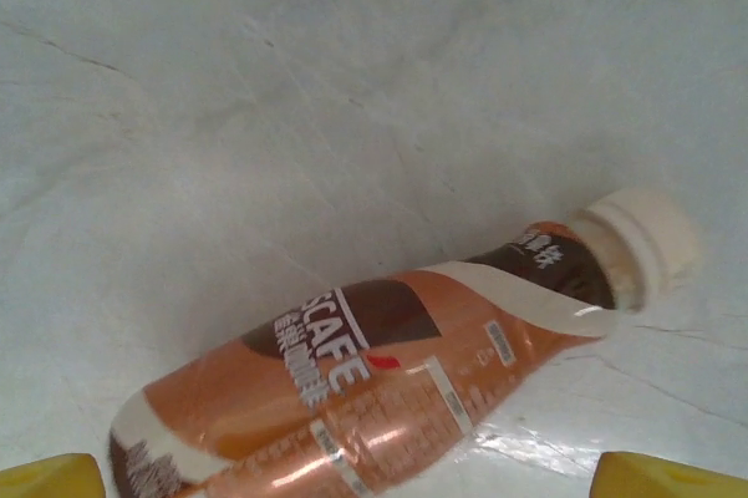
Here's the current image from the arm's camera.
To move the view from the coffee bottle at pixel x=362, y=394 over to the cream cap at pixel x=637, y=238, should the frame pan left or right?
=> right
If this photo were rotated 180 degrees, would the cream cap at pixel x=637, y=238 end up right of centre?
=> no
